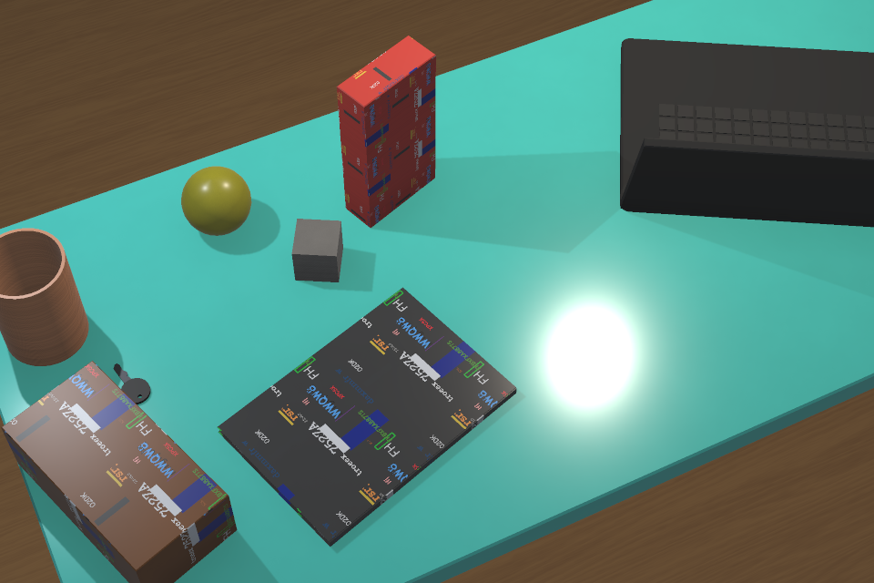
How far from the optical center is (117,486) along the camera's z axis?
1.18 metres

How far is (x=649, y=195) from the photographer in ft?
4.49

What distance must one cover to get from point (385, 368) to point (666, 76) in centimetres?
46.1

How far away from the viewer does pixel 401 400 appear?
129.4 centimetres

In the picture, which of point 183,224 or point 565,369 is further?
point 183,224

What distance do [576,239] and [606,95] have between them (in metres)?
0.19

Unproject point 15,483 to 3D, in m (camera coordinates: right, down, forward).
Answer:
(-0.631, 0.287, 2.173)

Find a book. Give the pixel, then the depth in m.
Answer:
[366,414], 1.285 m

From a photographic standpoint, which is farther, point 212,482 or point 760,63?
point 760,63

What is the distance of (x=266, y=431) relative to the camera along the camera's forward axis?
1275 millimetres

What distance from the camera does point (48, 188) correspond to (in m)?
2.50

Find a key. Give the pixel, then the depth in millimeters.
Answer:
(133,385), 1309 millimeters

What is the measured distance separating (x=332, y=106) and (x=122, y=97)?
0.38 meters

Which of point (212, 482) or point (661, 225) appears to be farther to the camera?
point (661, 225)

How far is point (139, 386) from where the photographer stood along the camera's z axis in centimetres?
130.8

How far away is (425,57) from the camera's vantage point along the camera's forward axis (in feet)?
4.30

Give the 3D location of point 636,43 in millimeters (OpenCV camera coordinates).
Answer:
(213, -264, 1548)

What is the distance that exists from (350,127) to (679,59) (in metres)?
0.41

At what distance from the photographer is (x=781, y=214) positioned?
4.601 feet
